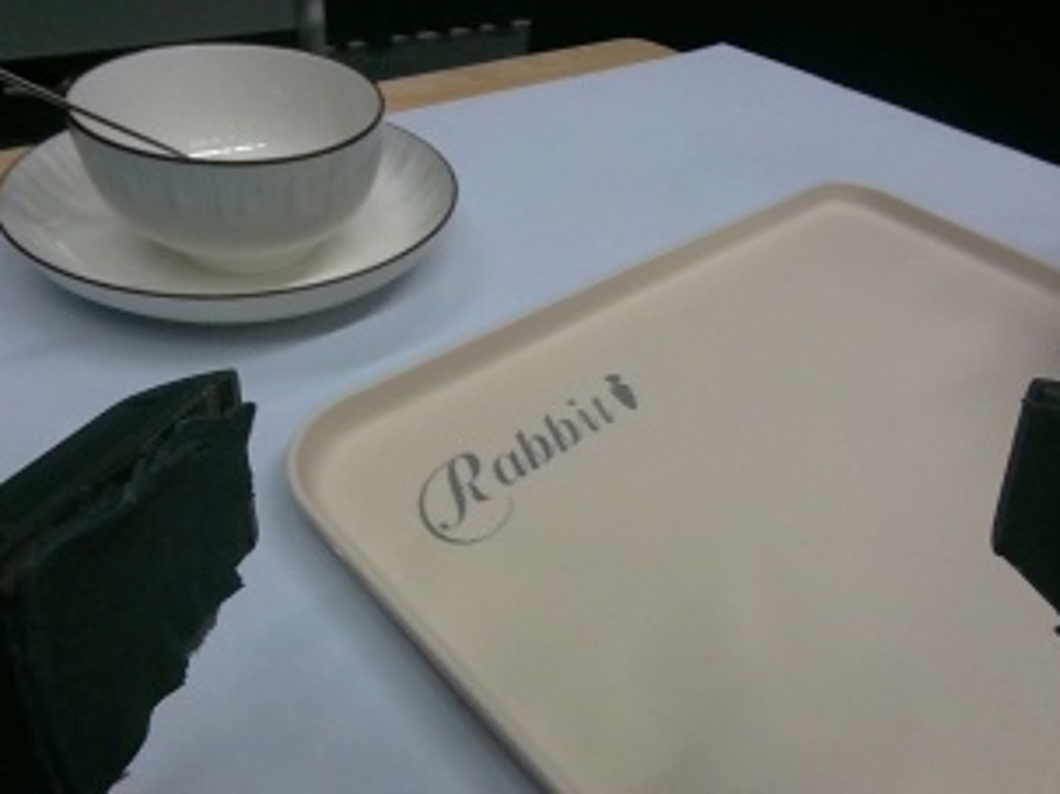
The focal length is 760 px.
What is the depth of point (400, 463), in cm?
24.7
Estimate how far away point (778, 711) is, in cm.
19.7
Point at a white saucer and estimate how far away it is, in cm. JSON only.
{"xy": [71, 236], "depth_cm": 30.8}
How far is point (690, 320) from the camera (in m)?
0.334
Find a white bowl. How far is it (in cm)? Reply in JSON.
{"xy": [267, 113], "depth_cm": 33.3}
